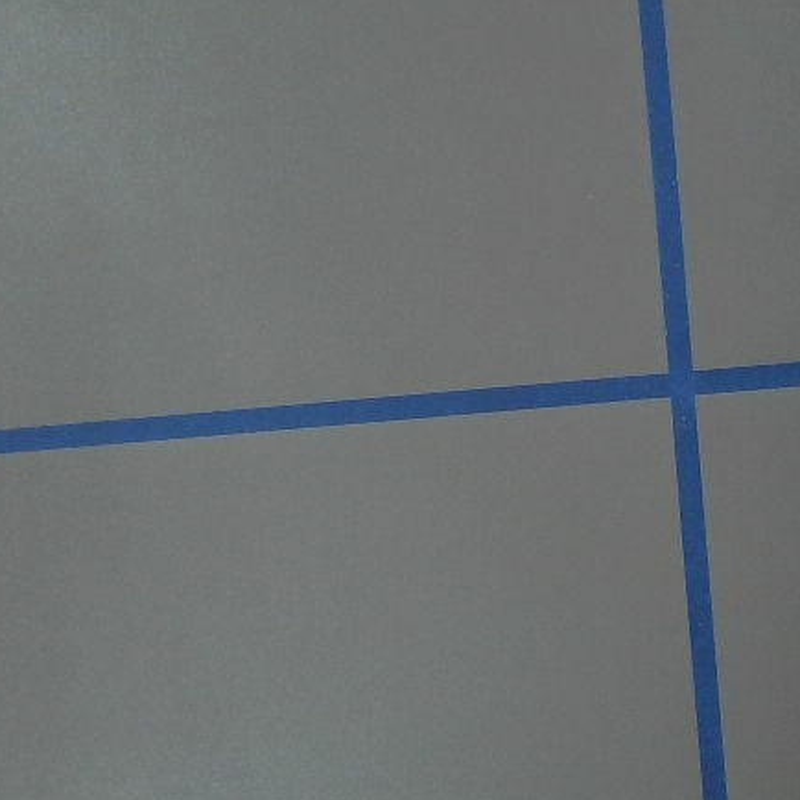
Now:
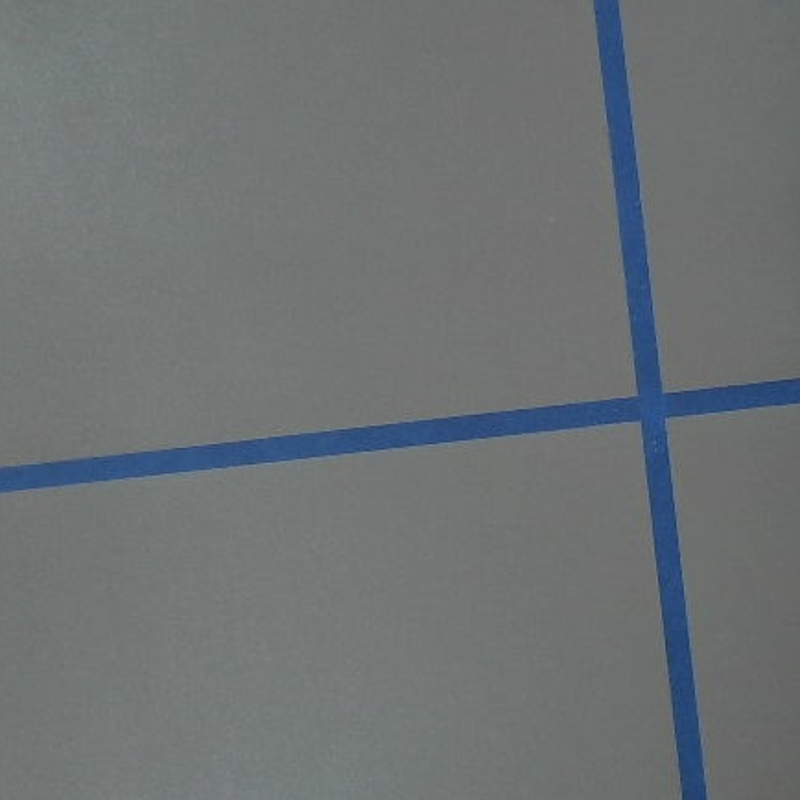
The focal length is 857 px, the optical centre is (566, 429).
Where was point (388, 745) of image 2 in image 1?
[413, 709]
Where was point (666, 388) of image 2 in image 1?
[696, 365]
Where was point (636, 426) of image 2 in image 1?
[666, 402]
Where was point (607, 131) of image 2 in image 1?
[646, 111]
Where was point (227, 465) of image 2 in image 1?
[263, 429]
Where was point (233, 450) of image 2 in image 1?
[269, 415]
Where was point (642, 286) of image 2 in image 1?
[676, 265]
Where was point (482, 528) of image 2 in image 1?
[511, 498]
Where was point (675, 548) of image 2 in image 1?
[701, 523]
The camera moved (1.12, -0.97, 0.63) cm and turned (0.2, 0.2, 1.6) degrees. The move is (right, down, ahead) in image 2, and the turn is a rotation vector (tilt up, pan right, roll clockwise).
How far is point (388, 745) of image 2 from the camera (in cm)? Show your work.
In image 1: (413, 709)
Lens distortion: small
With the camera's turn undone = (413, 709) rotated by (-0.2, -0.2, -1.6) degrees = (418, 717)
Disparity in x = 418 - 388 = 30 px
Pixels from centre = 418 - 566 = -148 px
Depth = (focal length * move right - pixels from centre * move ahead) / disparity = (857 * 1.12 - (-148) * 0.63) / 30 = (959.84 - (-93.24)) / 30 = 1053.08 / 30 = 35.1 cm
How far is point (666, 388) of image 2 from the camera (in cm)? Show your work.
In image 1: (696, 365)
Lens distortion: small
With the camera's turn undone = (696, 365) rotated by (-0.2, -0.2, -1.6) degrees = (691, 364)
Disparity in x = 691 - 666 = 25 px
Pixels from centre = 691 - 566 = 125 px
Depth = (focal length * move right - pixels from centre * move ahead) / disparity = (857 * 1.12 - 125 * 0.63) / 25 = (959.84 - 78.75) / 25 = 881.09 / 25 = 35.2 cm
